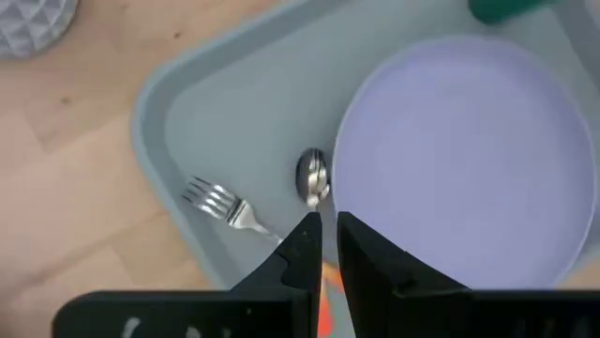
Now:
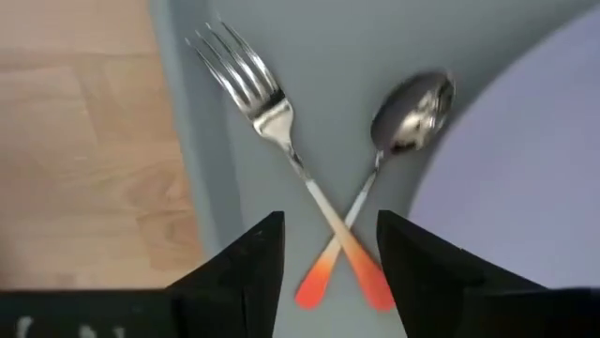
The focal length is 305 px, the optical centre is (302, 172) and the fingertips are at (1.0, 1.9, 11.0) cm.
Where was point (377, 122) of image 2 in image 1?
[297, 184]
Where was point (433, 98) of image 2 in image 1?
[315, 160]
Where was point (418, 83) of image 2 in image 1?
[303, 156]
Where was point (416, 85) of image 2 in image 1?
[303, 158]
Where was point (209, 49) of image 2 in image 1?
[192, 193]
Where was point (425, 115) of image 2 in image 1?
[317, 172]
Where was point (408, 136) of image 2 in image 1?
[316, 187]
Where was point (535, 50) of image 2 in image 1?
[343, 115]
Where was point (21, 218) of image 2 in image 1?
out of view
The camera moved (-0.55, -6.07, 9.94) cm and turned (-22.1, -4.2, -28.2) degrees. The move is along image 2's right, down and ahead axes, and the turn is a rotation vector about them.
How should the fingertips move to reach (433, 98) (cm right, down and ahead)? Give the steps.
In image 1: (315, 160)
Lens distortion: small
Corrected for the turn = (315, 160) rotated by (22.1, 4.2, 28.2) degrees = (374, 53)
Shift in x = 374 - 433 = -59 px
Pixels from centre = 374 - 302 = 72 px
Depth = (focal length * move right - pixels from centre * move ahead) / shift = (305 * (-0.55) - 72 * 9.94) / (-59) = (-167.75 - 715.68) / (-59) = -883.43 / (-59) = 15.0 cm
Right of the camera = (x - centre x) * depth / focal length = (433 - 302) * 15.0 / 305 = 6.4 cm
Down from the camera = (y - centre y) * depth / focal length = (98 - 172) * 15.0 / 305 = -3.6 cm
From the fingertips = (right, down, depth) - fingertips = (6.4, -3.6, 15.0) - (1.0, 1.9, 11.0) = (5.4, -5.5, 4.0) cm
If I closed now, would that point be between the fingertips? no
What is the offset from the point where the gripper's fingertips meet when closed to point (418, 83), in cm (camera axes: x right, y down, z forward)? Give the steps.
In image 1: (303, 156)
Lens distortion: small
Corrected for the turn = (303, 156) rotated by (22.1, 4.2, 28.2) degrees = (365, 43)
Shift in x = 365 - 418 = -53 px
Pixels from centre = 365 - 302 = 63 px
Depth = (focal length * move right - pixels from centre * move ahead) / shift = (305 * (-0.55) - 63 * 9.94) / (-53) = (-167.75 - 626.22) / (-53) = -793.97 / (-53) = 15.0 cm
Right of the camera = (x - centre x) * depth / focal length = (418 - 302) * 15.0 / 305 = 5.7 cm
Down from the camera = (y - centre y) * depth / focal length = (83 - 172) * 15.0 / 305 = -4.4 cm
From the fingertips = (right, down, depth) - fingertips = (5.7, -4.4, 15.0) - (1.0, 1.9, 11.0) = (4.7, -6.3, 4.0) cm
If I closed now, would that point be between the fingertips? no
